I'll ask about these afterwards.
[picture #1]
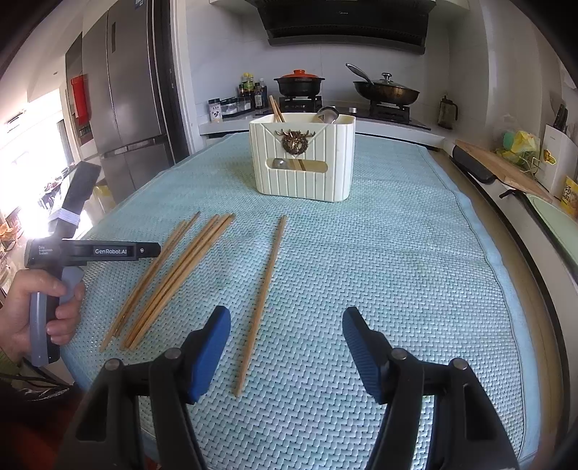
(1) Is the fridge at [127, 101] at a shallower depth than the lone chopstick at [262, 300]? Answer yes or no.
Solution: No
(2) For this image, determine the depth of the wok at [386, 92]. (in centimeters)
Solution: 68.3
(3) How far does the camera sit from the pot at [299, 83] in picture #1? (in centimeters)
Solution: 80.8
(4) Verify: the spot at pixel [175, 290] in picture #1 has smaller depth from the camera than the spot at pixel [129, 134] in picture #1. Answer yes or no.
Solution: Yes
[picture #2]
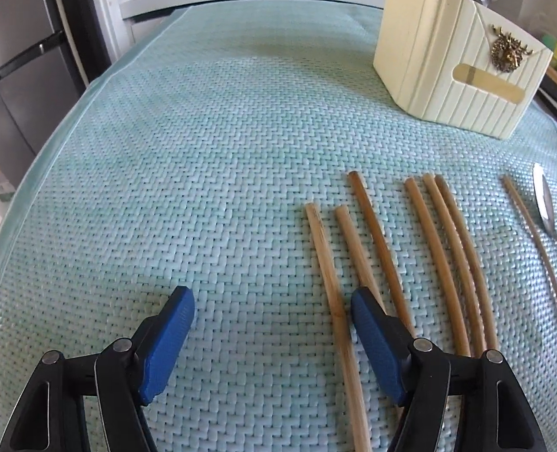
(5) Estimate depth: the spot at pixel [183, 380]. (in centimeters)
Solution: 9.7
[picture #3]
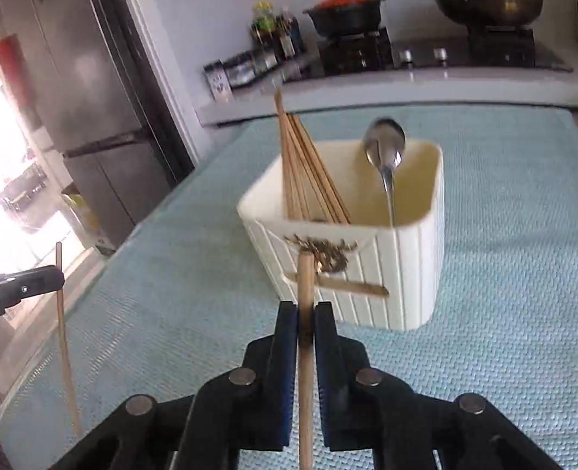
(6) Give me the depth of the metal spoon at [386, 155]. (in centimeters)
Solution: 29.3
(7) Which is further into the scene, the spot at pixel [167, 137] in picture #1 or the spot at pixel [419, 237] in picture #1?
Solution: spot at pixel [167, 137] in picture #1
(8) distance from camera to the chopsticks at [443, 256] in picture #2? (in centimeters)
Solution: 12.8
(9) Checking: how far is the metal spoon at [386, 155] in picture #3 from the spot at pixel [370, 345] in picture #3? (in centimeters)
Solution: 17.3
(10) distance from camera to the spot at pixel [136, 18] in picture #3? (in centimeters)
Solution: 66.7
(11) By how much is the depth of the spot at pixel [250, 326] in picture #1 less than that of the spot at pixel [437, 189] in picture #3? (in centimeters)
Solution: 3.8
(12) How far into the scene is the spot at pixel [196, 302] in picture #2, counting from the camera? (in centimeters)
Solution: 11.8
